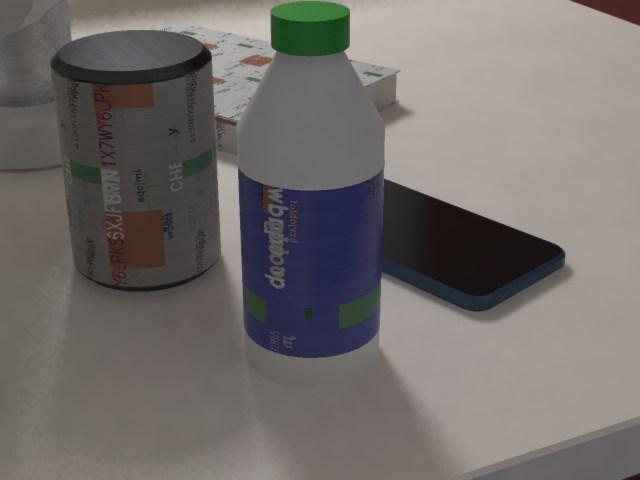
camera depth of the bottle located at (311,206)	41 cm
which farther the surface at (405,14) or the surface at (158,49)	the surface at (405,14)
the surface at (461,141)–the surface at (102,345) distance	31 cm
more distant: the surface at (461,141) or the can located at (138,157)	the surface at (461,141)
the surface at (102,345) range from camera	48 cm
